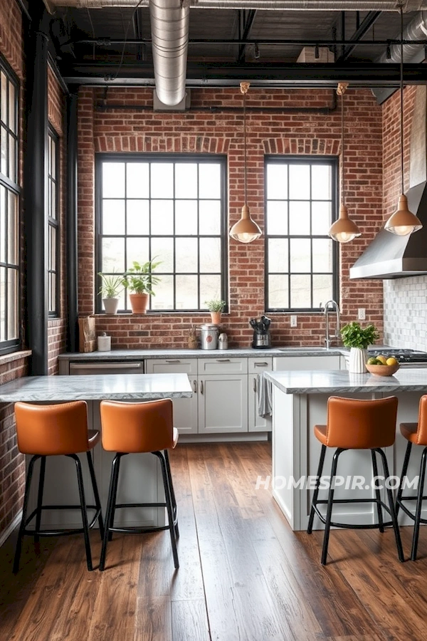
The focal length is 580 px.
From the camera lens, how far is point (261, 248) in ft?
21.8

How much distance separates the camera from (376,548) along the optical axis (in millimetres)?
3465

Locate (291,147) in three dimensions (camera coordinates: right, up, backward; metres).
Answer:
(0.90, 2.00, -6.65)

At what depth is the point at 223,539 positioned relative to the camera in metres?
3.60

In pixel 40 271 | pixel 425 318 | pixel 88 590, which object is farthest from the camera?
pixel 425 318

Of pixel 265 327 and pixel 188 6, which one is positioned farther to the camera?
pixel 265 327

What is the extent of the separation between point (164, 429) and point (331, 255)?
422 centimetres

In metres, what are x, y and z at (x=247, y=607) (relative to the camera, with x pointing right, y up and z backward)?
(0.16, -1.38, -2.77)

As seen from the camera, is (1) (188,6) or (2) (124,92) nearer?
(1) (188,6)

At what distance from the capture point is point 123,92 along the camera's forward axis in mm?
6457

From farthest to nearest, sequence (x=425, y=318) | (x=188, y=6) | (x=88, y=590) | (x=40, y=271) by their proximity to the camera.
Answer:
(x=425, y=318)
(x=40, y=271)
(x=188, y=6)
(x=88, y=590)

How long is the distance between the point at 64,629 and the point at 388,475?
79.4 inches

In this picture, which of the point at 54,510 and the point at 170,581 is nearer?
the point at 170,581

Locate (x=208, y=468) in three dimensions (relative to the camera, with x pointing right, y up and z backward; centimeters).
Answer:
(-5, -133, -518)

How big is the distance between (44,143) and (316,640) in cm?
384

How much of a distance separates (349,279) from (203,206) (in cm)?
192

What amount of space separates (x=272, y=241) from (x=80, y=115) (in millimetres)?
2577

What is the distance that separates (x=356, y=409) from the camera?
3.33 meters

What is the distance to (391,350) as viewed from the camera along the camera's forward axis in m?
5.90

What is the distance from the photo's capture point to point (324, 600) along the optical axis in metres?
2.82

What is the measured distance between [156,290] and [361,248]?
2469mm

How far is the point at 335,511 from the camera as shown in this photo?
3.81 metres

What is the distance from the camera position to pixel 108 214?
6621mm
